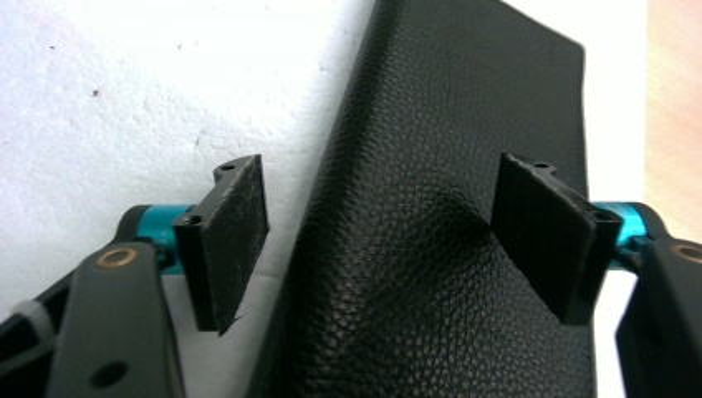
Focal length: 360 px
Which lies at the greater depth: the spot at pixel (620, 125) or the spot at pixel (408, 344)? the spot at pixel (620, 125)
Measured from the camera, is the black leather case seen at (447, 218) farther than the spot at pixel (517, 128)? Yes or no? no
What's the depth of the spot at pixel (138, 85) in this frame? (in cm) 10cm
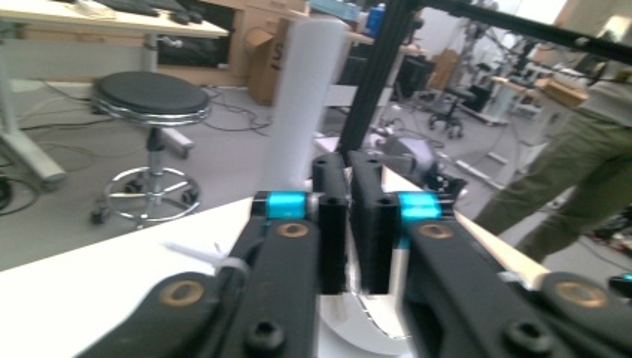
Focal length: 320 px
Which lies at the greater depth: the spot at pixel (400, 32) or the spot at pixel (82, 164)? the spot at pixel (82, 164)
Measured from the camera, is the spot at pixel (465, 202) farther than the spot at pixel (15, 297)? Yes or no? yes
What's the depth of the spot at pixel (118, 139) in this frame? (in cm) 159cm
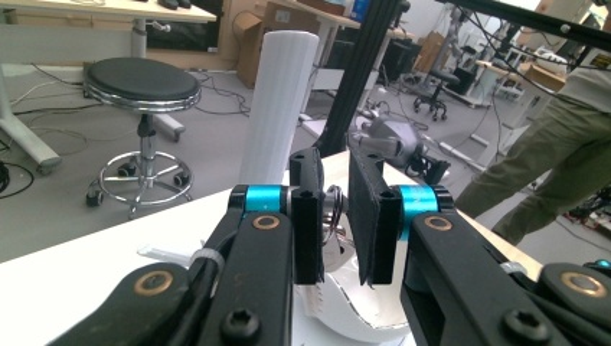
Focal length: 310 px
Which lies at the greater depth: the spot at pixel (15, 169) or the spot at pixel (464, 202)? the spot at pixel (464, 202)
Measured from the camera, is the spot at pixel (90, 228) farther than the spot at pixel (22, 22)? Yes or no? no
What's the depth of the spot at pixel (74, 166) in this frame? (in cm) 126cm
